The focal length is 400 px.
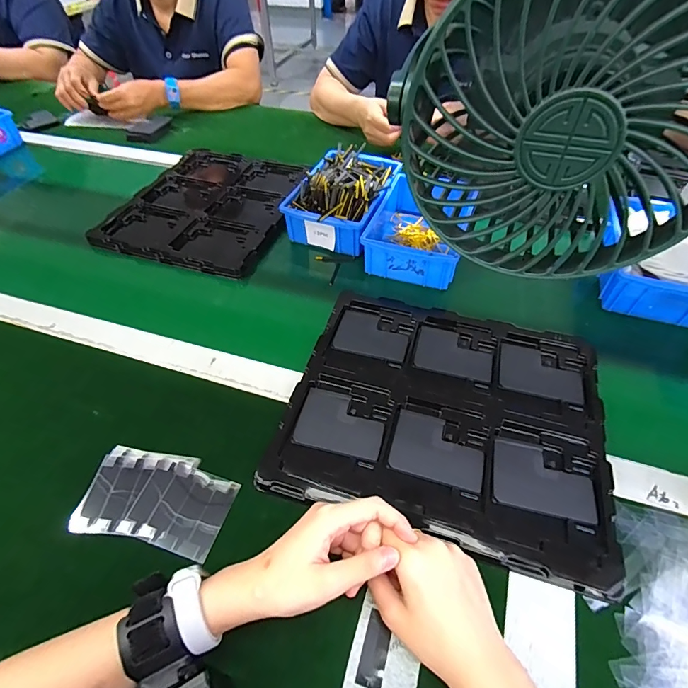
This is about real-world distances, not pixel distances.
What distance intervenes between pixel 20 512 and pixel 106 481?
0.081 m

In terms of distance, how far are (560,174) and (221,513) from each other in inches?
14.68

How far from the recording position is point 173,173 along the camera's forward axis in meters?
0.770

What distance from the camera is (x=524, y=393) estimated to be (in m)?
0.446

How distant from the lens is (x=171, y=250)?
61.8 cm

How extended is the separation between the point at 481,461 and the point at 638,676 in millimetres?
182

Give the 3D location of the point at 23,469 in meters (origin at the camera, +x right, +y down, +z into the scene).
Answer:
(-0.325, 0.128, 0.404)

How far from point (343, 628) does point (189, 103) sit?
3.762 feet

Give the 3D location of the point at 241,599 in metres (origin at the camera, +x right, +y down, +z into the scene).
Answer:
(-0.071, 0.177, 0.277)

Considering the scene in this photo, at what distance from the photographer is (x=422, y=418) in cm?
42.4

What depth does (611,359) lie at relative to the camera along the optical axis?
581mm

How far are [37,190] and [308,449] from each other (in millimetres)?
1017

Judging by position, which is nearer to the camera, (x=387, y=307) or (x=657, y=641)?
(x=657, y=641)

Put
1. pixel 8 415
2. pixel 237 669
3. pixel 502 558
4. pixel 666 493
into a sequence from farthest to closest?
pixel 8 415, pixel 666 493, pixel 502 558, pixel 237 669

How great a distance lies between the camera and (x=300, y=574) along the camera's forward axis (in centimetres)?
28.2

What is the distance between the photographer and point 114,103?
3.052ft

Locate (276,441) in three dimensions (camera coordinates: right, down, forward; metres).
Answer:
(-0.069, 0.100, 0.408)

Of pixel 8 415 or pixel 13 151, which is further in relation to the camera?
pixel 13 151

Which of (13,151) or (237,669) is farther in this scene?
(13,151)

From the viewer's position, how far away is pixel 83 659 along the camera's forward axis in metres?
0.264

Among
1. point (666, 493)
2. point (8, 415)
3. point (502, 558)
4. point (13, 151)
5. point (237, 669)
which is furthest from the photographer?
point (13, 151)

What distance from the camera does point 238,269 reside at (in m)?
0.587

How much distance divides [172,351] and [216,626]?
1.033 ft
